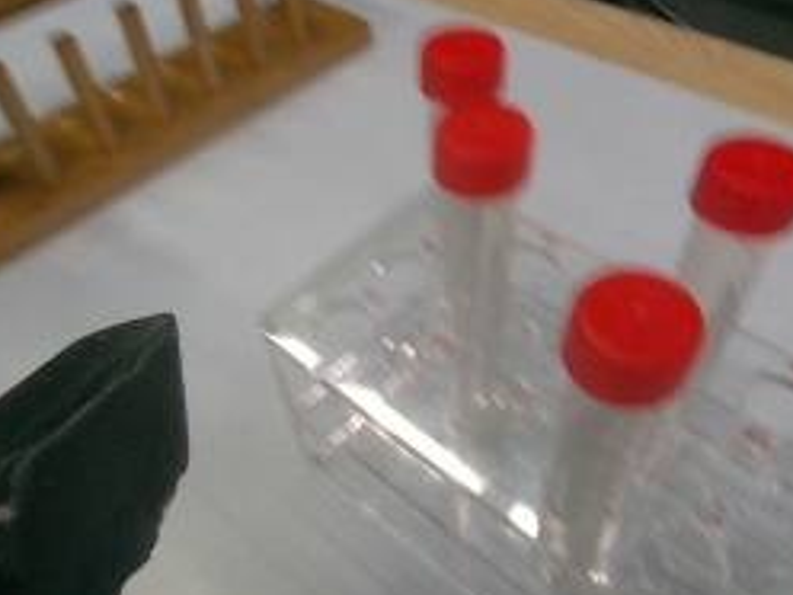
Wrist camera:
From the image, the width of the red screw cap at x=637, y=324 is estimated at 1.9 cm.
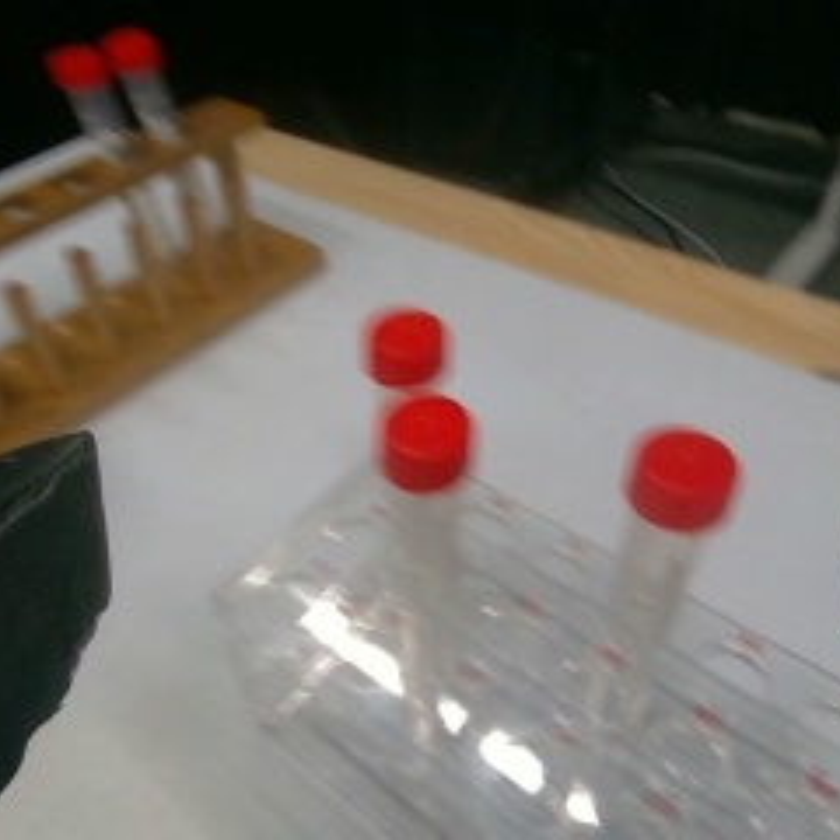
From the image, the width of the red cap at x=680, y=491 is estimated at 1.9 cm.
